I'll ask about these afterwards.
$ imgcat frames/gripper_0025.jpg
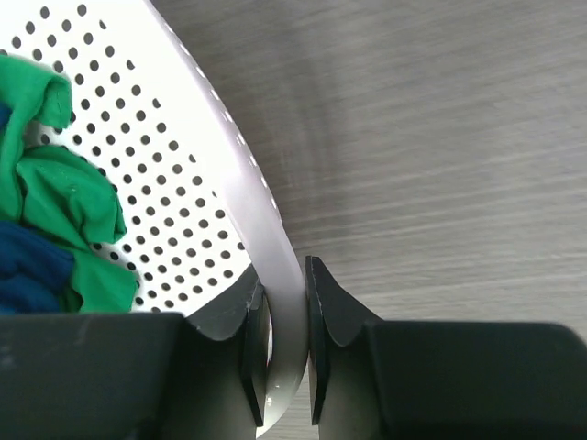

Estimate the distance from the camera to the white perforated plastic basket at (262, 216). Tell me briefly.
About 10.1 cm from the camera.
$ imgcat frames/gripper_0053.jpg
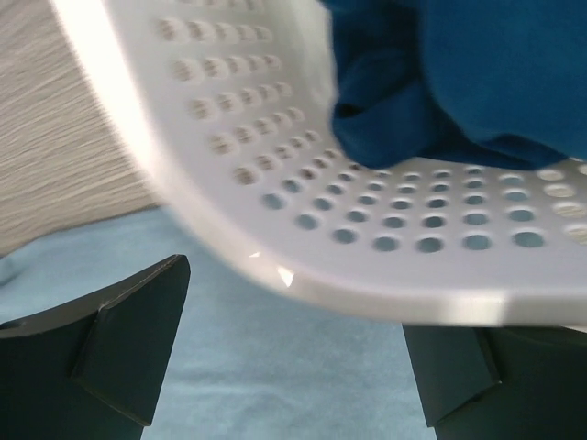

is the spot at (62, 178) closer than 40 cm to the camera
yes
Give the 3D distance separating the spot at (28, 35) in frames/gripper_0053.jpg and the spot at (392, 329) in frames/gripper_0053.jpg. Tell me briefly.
Roughly 26.3 cm.
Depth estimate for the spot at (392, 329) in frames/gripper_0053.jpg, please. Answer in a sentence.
Its depth is about 19.1 cm.
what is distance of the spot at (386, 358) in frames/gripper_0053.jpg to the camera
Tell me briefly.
19.8 cm or so.
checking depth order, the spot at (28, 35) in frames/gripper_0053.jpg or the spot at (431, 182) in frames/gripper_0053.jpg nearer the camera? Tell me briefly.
Closer: the spot at (431, 182) in frames/gripper_0053.jpg
